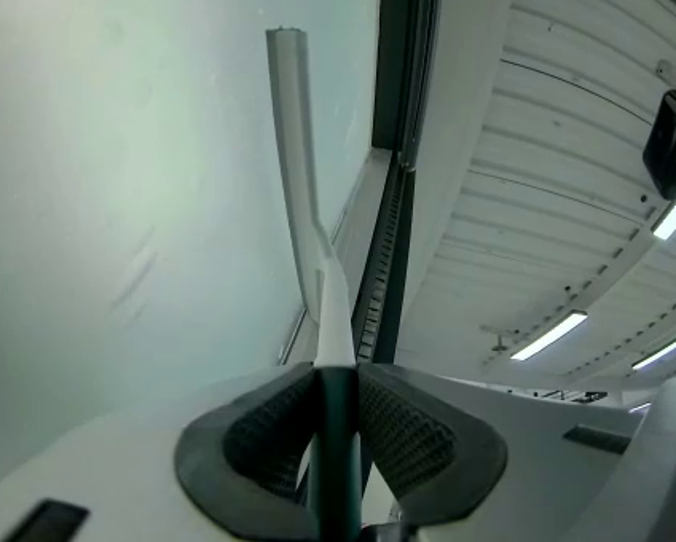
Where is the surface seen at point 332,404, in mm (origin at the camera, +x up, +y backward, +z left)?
(-59, -100, 2)

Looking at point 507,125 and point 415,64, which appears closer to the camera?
point 415,64

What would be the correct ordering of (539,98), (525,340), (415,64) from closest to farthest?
(415,64), (539,98), (525,340)

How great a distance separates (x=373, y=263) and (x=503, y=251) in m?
2.056

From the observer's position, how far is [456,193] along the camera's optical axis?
4.718 ft

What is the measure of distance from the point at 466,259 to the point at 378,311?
2055 mm

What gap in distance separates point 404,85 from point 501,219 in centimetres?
168.3

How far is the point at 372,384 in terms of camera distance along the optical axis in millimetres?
91

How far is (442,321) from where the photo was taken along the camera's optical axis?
2.895 m

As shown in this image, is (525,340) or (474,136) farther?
(525,340)

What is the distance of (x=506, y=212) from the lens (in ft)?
5.156

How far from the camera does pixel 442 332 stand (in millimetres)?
3097

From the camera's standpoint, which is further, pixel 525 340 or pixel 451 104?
pixel 525 340

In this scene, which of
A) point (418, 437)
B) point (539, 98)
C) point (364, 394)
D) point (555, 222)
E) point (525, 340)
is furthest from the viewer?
point (525, 340)

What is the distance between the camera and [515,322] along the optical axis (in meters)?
2.560

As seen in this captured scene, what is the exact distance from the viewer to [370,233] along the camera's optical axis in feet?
1.174

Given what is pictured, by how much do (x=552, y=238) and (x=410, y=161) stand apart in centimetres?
194.9

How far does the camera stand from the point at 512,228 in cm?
165.7

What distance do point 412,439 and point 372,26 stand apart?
0.545 metres

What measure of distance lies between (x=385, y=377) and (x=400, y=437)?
2.3 cm

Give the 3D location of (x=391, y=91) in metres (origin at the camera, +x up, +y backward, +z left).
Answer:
(0.366, -0.410, -0.112)

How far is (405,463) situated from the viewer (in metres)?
0.073

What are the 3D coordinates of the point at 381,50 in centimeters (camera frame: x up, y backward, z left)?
(42.3, -35.0, -8.7)
